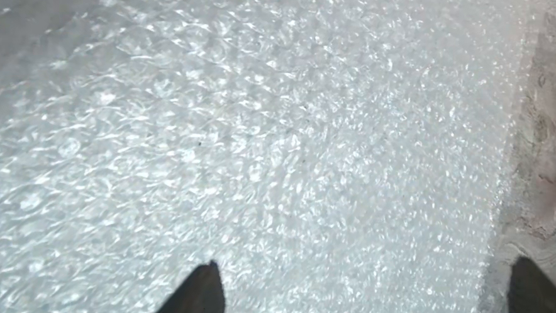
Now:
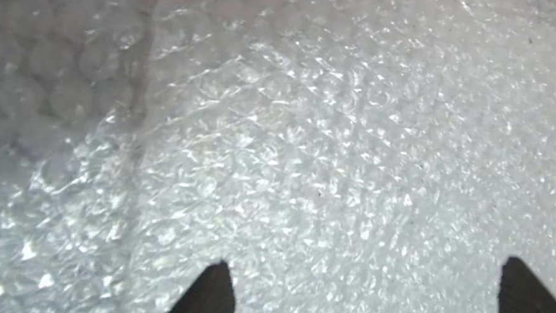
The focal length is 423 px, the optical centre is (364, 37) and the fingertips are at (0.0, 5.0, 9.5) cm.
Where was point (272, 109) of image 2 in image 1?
[133, 65]
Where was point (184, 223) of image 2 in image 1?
[50, 187]
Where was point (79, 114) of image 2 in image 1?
out of view
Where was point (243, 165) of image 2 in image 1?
[108, 123]
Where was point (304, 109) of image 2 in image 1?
[170, 62]
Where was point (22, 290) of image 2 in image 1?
out of view
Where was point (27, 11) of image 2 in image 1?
out of view
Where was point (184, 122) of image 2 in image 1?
[31, 85]
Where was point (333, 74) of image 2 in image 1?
[198, 25]
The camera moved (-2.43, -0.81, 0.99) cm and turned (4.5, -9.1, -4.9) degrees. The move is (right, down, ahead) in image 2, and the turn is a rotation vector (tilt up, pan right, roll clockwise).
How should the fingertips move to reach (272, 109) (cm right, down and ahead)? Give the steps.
Match in image 1: (133, 65)
Lens distortion: small
Without the rotation = (133, 65) rotated by (-4.5, 9.1, 4.9) degrees = (210, 80)
Disparity in x = 210 − 272 = -62 px
Pixels from centre = 210 − 364 = -154 px
Depth = (focal length × move right − pixels from centre × move ahead) ÷ disparity = (423 × (-2.43) − (-154) × 0.99) ÷ (-62) = (-1027.89 − (-152.46)) ÷ (-62) = -875.43 ÷ (-62) = 14.1 cm
Right of the camera = (x − centre x) × depth ÷ focal length = (272 − 364) × 14.1 ÷ 423 = -3.1 cm
Down from the camera = (y − centre y) × depth ÷ focal length = (109 − 37) × 14.1 ÷ 423 = 2.4 cm
From the fingertips = (right, down, depth) − fingertips = (-3.1, 2.4, 14.1) − (0.0, 5.0, 9.5) = (-3.1, -2.6, 4.6) cm
Between the fingers? no
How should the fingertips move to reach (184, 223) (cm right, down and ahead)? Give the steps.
Match in image 1: (50, 187)
Lens distortion: small
Without the rotation = (50, 187) rotated by (-4.5, 9.1, 4.9) degrees = (126, 185)
Disparity in x = 126 − 184 = -58 px
Pixels from centre = 126 − 364 = -238 px
Depth = (focal length × move right − pixels from centre × move ahead) ÷ disparity = (423 × (-2.43) − (-238) × 0.99) ÷ (-58) = (-1027.89 − (-235.62)) ÷ (-58) = -792.27 ÷ (-58) = 13.7 cm
Right of the camera ≈ -5.8 cm
Down from the camera ≈ 5.6 cm
From the fingertips = (right, down, depth) − fingertips = (-5.8, 5.6, 13.7) − (0.0, 5.0, 9.5) = (-5.8, 0.6, 4.2) cm
Between the fingers? no
